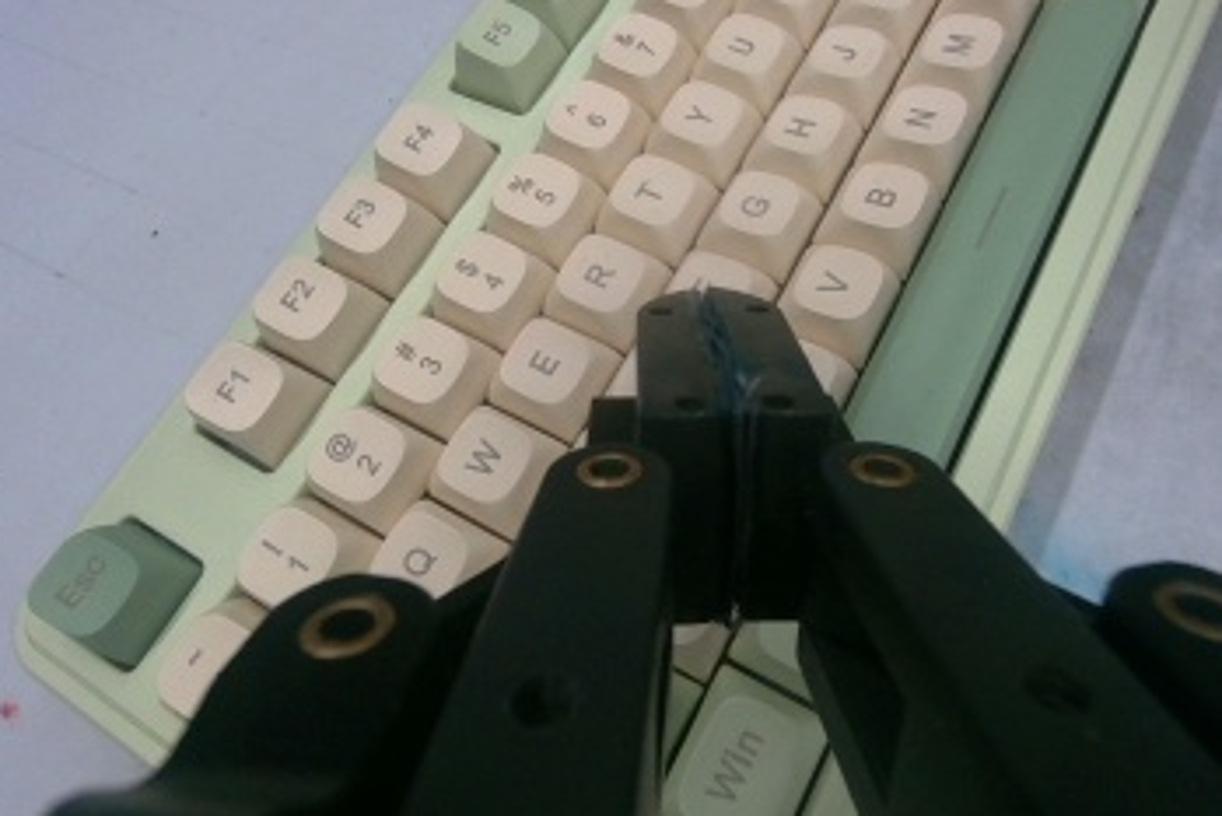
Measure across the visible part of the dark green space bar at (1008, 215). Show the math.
Actual span ≈ 1.7 cm
Edge pixels: (954, 191), (1047, 233)
Apparent span = √((1047 − 954)² + (233 − 191)²) = 102 px
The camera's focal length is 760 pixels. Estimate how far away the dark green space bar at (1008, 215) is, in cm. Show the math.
Distance from the camera = focal length × actual span / apparent span = 760 × 1.7 / 102 = 12.7 cm
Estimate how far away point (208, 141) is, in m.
0.216
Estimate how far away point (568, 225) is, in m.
0.138
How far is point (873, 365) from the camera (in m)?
0.123
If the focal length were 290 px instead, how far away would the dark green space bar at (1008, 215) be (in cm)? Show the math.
Distance from the camera = focal length × actual span / apparent span = 290 × 1.7 / 102 = 4.8 cm
